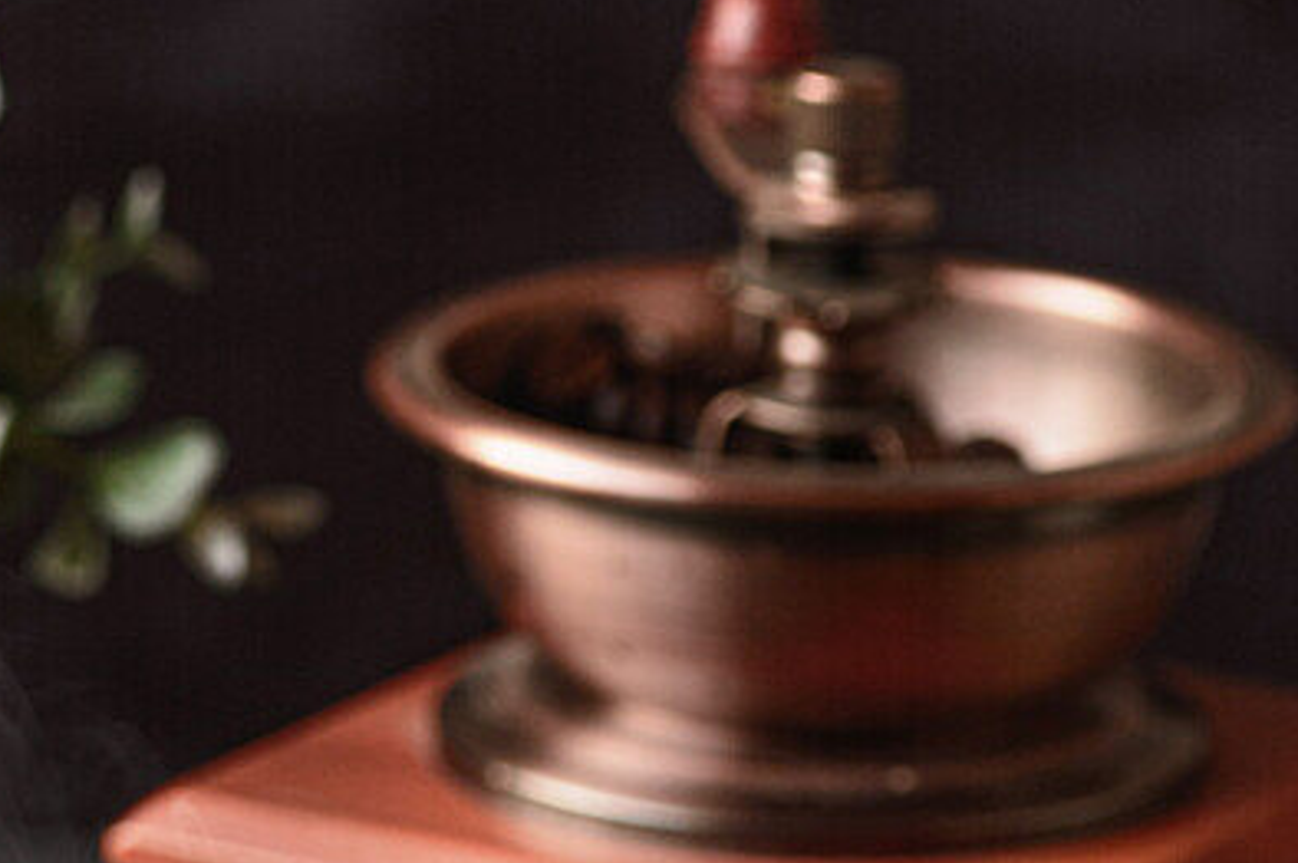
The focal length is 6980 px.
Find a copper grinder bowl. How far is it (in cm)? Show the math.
Location: (848, 541)
Edge pixels: (462, 528), (1296, 419)
Size in pixels = √((1296 - 462)² + (528 - 419)²) = 841 px
Real size ≈ 9.7 cm
Depth = focal length × real size / size in pixels = 6980 × 9.7 / 841 = 80.5 cm
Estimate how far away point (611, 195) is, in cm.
109.1
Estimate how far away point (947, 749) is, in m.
0.815
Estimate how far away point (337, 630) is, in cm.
113.3
